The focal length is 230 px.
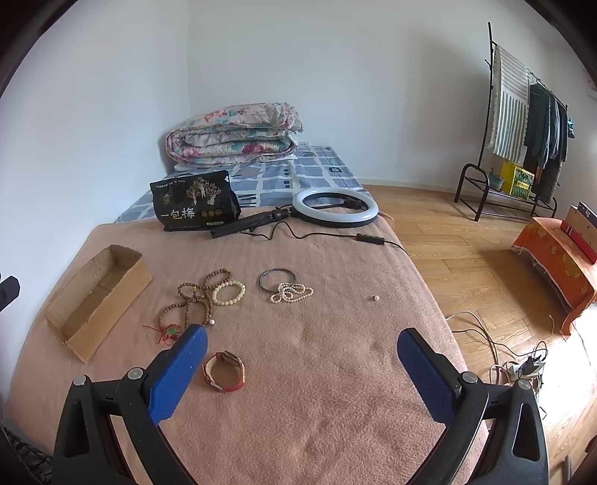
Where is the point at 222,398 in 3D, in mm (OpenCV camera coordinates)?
(-102, 184, 250)

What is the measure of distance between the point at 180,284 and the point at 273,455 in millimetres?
353

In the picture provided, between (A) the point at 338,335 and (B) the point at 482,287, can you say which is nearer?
(A) the point at 338,335

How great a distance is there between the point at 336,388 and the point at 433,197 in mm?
1836

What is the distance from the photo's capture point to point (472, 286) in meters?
0.835

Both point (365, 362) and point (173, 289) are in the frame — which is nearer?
point (365, 362)

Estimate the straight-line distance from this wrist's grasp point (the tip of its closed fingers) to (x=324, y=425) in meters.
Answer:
0.196

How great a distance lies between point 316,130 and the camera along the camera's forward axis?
1475 millimetres

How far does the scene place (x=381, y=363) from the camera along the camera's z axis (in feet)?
0.964

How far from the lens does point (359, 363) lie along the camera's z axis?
29.4 centimetres

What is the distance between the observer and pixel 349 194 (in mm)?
733

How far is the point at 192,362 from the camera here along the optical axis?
8.9 cm

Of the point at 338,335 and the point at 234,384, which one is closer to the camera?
the point at 234,384

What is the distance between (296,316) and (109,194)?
888 millimetres

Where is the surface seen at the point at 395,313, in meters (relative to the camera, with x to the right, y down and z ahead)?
(0.162, 0.093, 0.361)

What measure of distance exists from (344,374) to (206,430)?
0.660 feet

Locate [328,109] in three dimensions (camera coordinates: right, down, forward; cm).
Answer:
(20.3, -106.4, 137.4)

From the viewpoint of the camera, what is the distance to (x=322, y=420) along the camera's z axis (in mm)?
232

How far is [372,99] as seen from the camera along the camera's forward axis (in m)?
1.319

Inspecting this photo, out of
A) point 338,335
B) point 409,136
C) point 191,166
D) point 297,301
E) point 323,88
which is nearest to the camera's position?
point 338,335

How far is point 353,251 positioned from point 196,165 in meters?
1.044

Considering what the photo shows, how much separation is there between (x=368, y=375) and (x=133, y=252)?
50.4 centimetres

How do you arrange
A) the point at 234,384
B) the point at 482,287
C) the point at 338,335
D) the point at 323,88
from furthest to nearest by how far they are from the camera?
the point at 323,88 → the point at 482,287 → the point at 338,335 → the point at 234,384

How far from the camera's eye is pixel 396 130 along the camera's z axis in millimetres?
1461

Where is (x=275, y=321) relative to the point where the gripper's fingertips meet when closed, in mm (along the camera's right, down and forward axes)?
(-41, 63, 224)

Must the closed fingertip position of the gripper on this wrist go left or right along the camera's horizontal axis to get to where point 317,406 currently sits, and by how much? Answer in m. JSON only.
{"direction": "right", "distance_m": 0.021}

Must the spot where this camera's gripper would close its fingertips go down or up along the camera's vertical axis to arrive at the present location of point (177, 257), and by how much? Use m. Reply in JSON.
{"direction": "up", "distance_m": 0.039}
